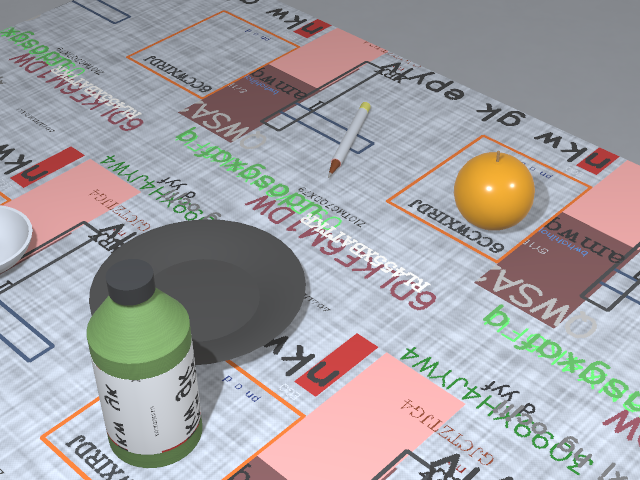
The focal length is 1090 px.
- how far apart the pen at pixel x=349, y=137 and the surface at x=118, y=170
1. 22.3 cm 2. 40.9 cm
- 1
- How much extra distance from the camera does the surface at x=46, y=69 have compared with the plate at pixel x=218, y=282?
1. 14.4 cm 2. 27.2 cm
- 2
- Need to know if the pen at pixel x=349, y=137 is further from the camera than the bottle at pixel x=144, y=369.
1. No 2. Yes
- 2
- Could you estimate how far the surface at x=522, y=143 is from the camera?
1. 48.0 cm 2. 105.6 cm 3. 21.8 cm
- 2
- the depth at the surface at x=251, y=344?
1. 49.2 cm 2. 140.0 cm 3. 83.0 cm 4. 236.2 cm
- 3
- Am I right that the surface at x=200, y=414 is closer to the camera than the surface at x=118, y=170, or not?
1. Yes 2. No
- 1
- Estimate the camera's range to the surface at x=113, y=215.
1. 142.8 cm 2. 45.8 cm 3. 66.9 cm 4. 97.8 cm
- 4
